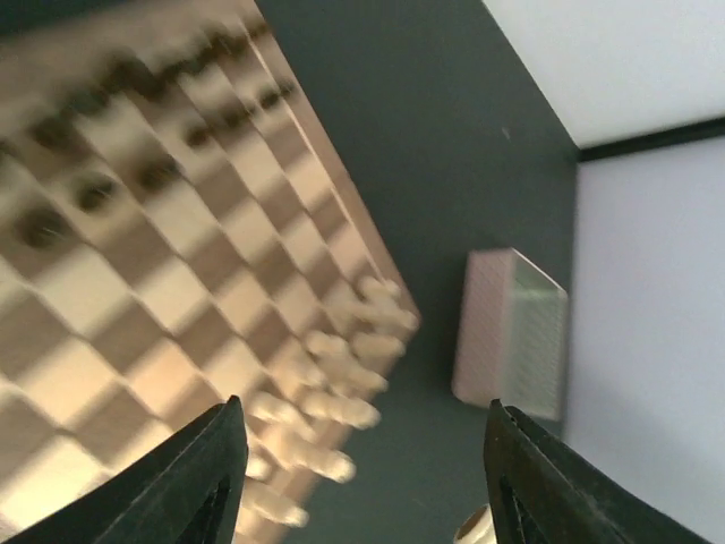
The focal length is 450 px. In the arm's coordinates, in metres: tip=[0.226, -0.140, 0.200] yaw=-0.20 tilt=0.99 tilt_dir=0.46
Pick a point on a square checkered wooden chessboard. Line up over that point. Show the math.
Square checkered wooden chessboard: pixel (170, 305)
Spot straight below the gripper: (92, 366)
Gap right in the image ≈ 0.036 m
Gap up in the image ≈ 0.029 m
Image right, in the arm's axes = (cos(yaw), sin(yaw)) = (cos(-0.20), sin(-0.20)) = (0.980, -0.199)
Image up, in the arm's axes = (-sin(yaw), cos(yaw)) = (0.199, 0.980)
Move = gap right * image right + gap up * image up = 0.036 * (0.980, -0.199) + 0.029 * (0.199, 0.980) = (0.041, 0.021) m
Goal = tip + move = (0.226, -0.140) + (0.041, 0.021) = (0.267, -0.119) m
Distance to move = sqrt(0.041^2 + 0.021^2) = 0.046 m
Lined up before the move (within 0.02 m)? 0.046 >= 0.02, so no
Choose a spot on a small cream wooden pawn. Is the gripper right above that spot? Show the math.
Small cream wooden pawn: pixel (321, 405)
Spot straight below the gripper: (92, 366)
Gap right in the image ≈ 0.128 m
Gap up in the image ≈ -0.034 m
Image right, in the arm's axes = (cos(yaw), sin(yaw)) = (cos(-0.20), sin(-0.20)) = (0.980, -0.199)
Image up, in the arm's axes = (-sin(yaw), cos(yaw)) = (0.199, 0.980)
Move = gap right * image right + gap up * image up = 0.128 * (0.980, -0.199) + (-0.034) * (0.199, 0.980) = (0.119, -0.059) m
Goal = tip + move = (0.226, -0.140) + (0.119, -0.059) = (0.345, -0.199) m
Distance to move = sqrt(0.119^2 + (-0.059)^2) = 0.133 m
Lined up (within 0.02 m)? 0.133 >= 0.02, so no
